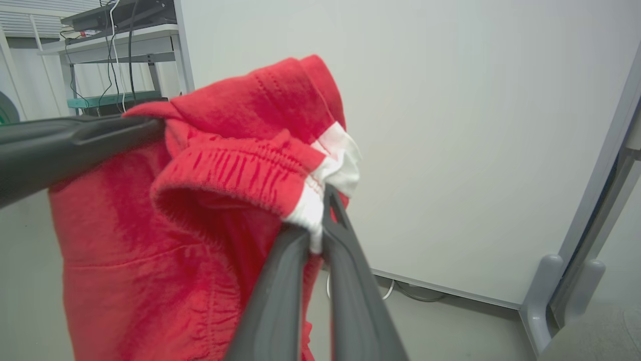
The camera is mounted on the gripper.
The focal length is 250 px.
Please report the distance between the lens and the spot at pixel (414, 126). 528 mm
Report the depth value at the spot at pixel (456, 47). 449 mm
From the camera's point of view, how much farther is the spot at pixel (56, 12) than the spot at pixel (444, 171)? 593 mm
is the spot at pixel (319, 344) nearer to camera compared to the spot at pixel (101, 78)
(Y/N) Y
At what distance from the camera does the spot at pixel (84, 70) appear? 1407 mm
